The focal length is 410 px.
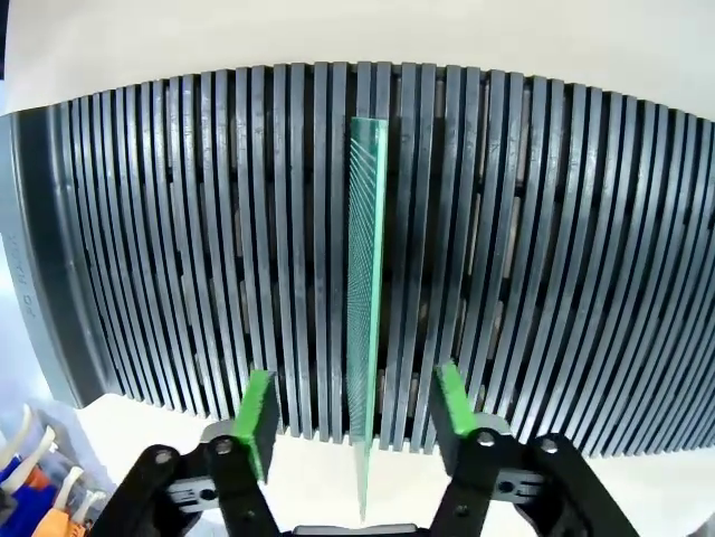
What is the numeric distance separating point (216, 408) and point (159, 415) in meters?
0.08

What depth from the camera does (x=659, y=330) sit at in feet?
0.48

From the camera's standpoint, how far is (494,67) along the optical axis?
141 millimetres

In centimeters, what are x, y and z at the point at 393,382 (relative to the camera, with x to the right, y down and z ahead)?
(1.6, 4.8, 17.7)

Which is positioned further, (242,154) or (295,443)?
(295,443)

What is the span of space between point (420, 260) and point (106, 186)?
0.488 ft

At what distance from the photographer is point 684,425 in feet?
0.53

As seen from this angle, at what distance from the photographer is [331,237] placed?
0.16 metres

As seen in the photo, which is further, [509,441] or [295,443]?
[295,443]

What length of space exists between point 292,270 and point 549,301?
0.11 meters

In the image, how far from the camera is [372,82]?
13.4 cm

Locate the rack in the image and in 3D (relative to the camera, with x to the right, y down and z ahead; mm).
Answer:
(537, 258), at (70, -6, 145)

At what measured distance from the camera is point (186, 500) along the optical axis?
0.09 meters

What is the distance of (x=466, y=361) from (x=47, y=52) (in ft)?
0.94

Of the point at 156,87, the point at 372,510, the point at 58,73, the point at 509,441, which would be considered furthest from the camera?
the point at 372,510

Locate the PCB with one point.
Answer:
[365,280]

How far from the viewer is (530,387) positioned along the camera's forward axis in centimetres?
16.7

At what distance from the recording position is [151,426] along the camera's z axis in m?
0.25

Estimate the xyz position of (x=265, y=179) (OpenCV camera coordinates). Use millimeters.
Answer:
(-36, -37, 152)
